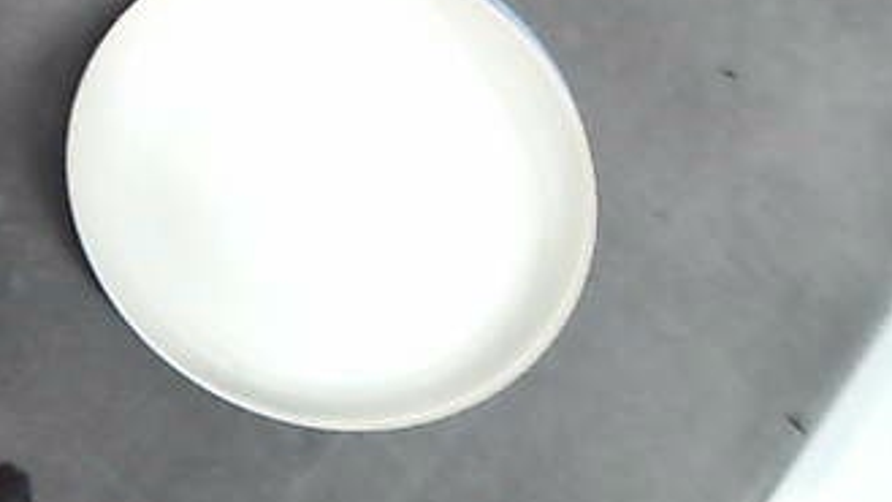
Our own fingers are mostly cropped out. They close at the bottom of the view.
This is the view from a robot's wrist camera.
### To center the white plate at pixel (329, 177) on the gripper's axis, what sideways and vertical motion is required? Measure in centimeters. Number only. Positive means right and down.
(-6.7, 9.5)

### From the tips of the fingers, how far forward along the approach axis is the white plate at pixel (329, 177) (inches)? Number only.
14.2

